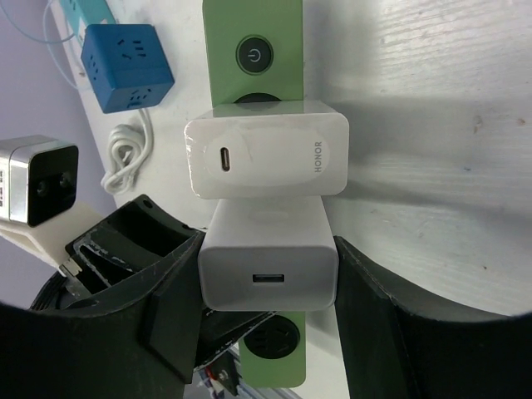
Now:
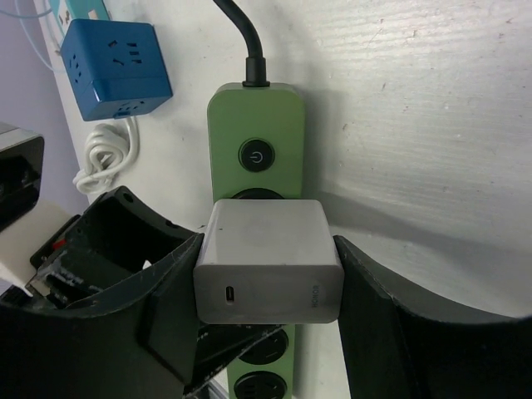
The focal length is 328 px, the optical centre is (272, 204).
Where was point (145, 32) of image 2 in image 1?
[147, 31]
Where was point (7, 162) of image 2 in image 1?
moved
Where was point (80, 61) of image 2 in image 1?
[96, 59]
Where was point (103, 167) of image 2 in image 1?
[125, 164]
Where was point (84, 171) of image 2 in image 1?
[109, 171]
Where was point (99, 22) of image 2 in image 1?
[108, 26]
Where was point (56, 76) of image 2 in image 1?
[82, 96]
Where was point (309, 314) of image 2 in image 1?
moved
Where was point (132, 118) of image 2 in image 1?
[144, 111]
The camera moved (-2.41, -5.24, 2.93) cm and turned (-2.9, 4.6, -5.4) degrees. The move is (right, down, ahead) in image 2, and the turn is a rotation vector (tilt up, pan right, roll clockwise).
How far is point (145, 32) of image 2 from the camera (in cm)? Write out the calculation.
Same point in image 1: (147, 31)
Lens distortion: small
Corrected for the turn = (147, 31) rotated by (2.9, -4.6, 5.4) degrees = (131, -10)
Disparity in y = -10 - 32 = -42 px
Pixels from centre = -10 - 204 = -214 px
Depth = (focal length * move down - pixels from centre * move ahead) / disparity = (328 * (-5.24) - (-214) * 2.93) / (-42) = (-1718.72 - (-627.02)) / (-42) = -1091.7 / (-42) = 26.0 cm
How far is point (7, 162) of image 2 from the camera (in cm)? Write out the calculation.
Same point in image 1: it moved, so can't triangulate
Depth: about 14.2 cm
